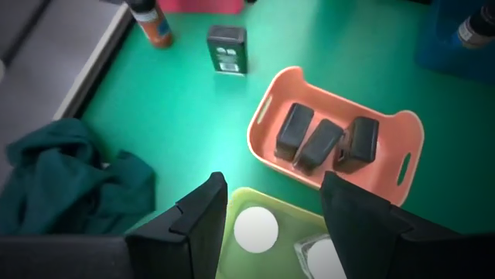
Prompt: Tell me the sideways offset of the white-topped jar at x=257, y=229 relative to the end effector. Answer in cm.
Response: 0.3 to the left

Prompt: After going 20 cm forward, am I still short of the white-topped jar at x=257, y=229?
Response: No

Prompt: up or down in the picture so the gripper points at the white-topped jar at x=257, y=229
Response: down

